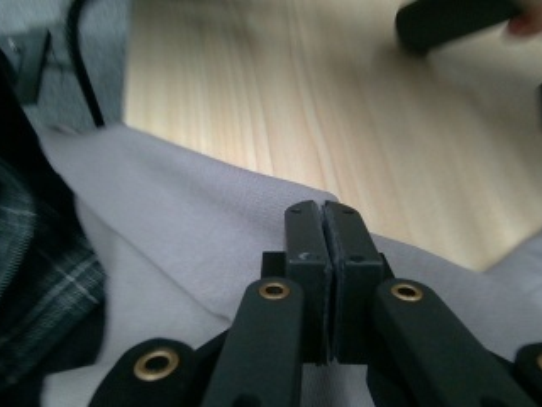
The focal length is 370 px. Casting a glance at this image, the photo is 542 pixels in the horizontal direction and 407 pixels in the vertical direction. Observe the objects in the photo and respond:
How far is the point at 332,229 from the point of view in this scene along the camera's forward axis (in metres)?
0.089

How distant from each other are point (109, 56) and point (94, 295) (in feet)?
3.688

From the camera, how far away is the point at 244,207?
126 mm

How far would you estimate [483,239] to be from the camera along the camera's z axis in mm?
132

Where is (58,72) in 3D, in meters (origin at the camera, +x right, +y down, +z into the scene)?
(-0.653, -0.405, 1.146)

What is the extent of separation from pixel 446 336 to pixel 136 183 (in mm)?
114

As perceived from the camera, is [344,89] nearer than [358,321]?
No

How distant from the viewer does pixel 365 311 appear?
2.97 inches

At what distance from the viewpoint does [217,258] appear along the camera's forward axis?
11.4cm

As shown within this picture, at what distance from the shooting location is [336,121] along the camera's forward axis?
16.0 cm

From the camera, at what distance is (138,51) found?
0.601 feet

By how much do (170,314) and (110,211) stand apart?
0.047 m

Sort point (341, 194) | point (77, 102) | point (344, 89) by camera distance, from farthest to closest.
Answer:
point (77, 102) → point (344, 89) → point (341, 194)

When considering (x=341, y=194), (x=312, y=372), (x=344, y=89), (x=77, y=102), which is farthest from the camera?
(x=77, y=102)

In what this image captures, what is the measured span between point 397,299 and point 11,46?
148.9 centimetres

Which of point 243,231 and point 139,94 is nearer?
point 243,231

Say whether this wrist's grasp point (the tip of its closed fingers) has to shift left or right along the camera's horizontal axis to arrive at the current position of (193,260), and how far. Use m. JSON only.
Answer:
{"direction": "left", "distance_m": 0.036}

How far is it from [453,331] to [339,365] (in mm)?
39

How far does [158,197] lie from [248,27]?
0.357ft

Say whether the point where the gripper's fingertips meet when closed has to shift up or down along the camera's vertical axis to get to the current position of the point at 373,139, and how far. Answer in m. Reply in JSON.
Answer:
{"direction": "up", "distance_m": 0.033}

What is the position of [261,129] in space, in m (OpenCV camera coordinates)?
(-0.004, -0.032, 0.159)

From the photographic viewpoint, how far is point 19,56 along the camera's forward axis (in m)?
1.153

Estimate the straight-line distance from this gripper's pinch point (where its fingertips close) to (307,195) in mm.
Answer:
28

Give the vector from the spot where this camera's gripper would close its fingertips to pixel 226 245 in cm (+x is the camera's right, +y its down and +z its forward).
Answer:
(-2.6, 0.7, 0.5)

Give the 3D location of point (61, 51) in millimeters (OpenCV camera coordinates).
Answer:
(-666, -484, 1186)

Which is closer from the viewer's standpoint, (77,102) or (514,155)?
(514,155)

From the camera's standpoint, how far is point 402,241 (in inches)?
5.26
